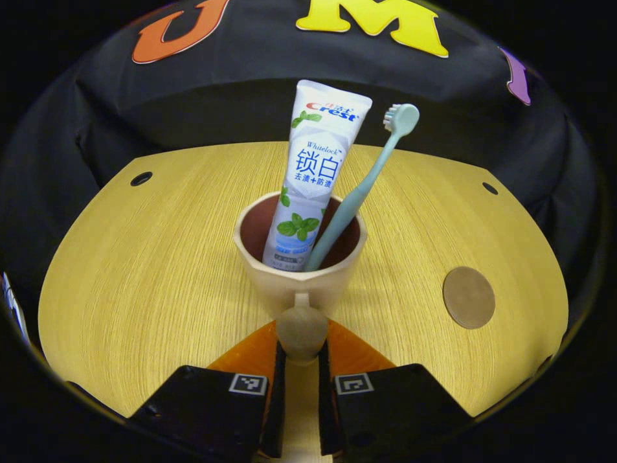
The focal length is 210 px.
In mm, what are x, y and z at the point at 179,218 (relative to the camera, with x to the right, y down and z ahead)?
(-174, -22, 240)

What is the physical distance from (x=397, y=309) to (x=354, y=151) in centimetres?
36.2

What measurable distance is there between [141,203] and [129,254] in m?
0.117

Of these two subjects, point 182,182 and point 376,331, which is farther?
point 182,182

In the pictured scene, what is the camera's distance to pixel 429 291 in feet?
0.622

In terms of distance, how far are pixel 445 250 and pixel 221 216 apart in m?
0.297

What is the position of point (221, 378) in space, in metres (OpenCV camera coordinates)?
(-0.035, 0.066, 0.057)

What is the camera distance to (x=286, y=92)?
1.069ft

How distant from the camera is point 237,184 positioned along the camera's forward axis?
29.7cm

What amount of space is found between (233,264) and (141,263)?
123 mm

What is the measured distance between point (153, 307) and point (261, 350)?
147mm

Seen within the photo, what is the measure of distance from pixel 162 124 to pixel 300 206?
0.497m

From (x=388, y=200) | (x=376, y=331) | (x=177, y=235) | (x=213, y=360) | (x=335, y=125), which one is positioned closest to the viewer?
(x=335, y=125)

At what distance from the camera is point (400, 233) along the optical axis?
0.245 meters

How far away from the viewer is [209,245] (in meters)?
0.214

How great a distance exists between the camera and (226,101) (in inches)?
12.97

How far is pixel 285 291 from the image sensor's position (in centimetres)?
10.7

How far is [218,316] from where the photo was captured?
0.526 feet

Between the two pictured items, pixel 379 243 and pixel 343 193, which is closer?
pixel 379 243

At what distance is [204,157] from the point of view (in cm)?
36.1

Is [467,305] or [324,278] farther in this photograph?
[467,305]

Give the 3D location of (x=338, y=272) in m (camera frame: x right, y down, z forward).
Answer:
(0.016, 0.024, 0.105)

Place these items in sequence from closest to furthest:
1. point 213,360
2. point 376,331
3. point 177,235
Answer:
point 213,360 → point 376,331 → point 177,235
